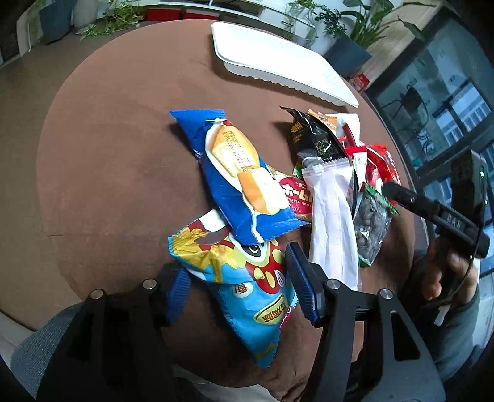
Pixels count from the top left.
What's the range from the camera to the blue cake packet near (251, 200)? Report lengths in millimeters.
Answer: 111 millimeters.
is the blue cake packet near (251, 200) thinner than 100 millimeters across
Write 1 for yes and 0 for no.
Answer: 1
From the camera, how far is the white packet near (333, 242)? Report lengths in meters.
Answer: 0.133 meters.
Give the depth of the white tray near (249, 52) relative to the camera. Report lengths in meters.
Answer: 0.303 meters.
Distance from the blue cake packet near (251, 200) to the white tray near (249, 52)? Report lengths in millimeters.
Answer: 354 millimeters.
